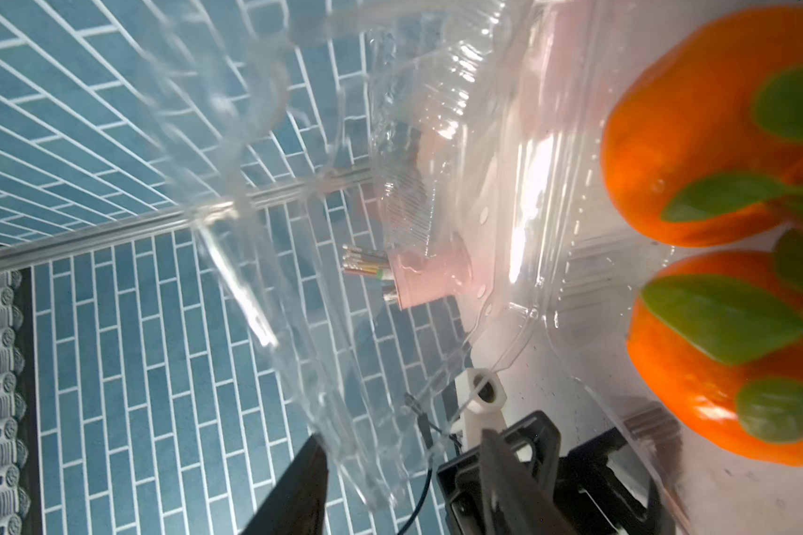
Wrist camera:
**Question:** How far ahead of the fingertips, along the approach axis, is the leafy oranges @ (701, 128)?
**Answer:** 2.0 centimeters

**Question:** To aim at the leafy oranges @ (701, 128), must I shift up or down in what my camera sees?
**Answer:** up

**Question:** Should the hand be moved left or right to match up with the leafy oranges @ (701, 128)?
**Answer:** right

